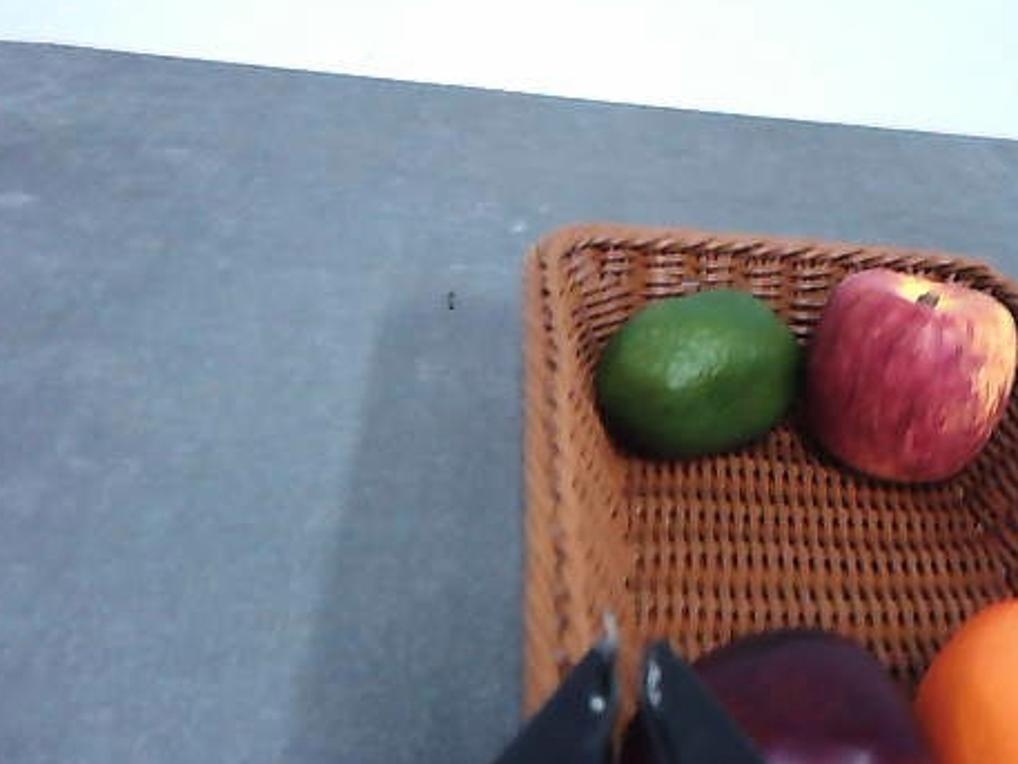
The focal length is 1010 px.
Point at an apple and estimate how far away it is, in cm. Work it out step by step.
Location: (909, 350)
Edges: (809, 358), (1008, 398)
Apparent span = √((1008 - 809)² + (398 - 358)²) = 203 px
Actual span ≈ 6.8 cm
Depth = focal length · actual span / apparent span = 1010 · 6.8 / 203 = 33.8 cm
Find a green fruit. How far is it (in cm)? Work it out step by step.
Location: (696, 377)
Edges: (597, 396), (797, 353)
Apparent span = √((797 - 597)² + (396 - 353)²) = 205 px
Actual span ≈ 7.3 cm
Depth = focal length · actual span / apparent span = 1010 · 7.3 / 205 = 36.0 cm
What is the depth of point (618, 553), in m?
0.308
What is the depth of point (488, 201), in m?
0.554
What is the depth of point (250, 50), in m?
0.672
